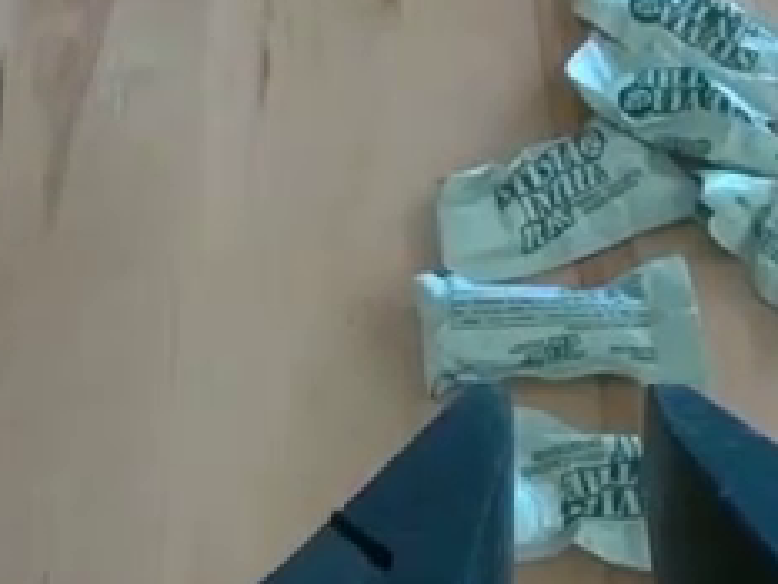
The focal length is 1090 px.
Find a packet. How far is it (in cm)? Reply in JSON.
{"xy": [545, 332], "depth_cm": 20.8}
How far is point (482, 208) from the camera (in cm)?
22.5
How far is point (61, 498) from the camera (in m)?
0.191
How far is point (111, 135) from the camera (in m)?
0.227
